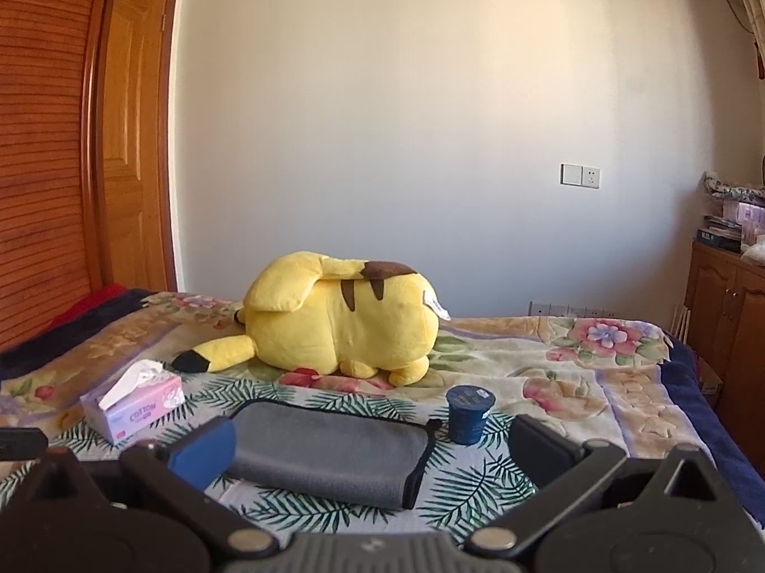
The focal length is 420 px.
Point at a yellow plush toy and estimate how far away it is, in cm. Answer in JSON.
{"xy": [323, 314], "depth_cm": 76.0}
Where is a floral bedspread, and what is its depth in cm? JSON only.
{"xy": [588, 377], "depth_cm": 74.2}
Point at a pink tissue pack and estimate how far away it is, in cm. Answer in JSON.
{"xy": [159, 395], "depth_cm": 56.1}
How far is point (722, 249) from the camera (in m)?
1.152
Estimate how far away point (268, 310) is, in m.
0.744
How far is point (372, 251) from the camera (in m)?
1.757
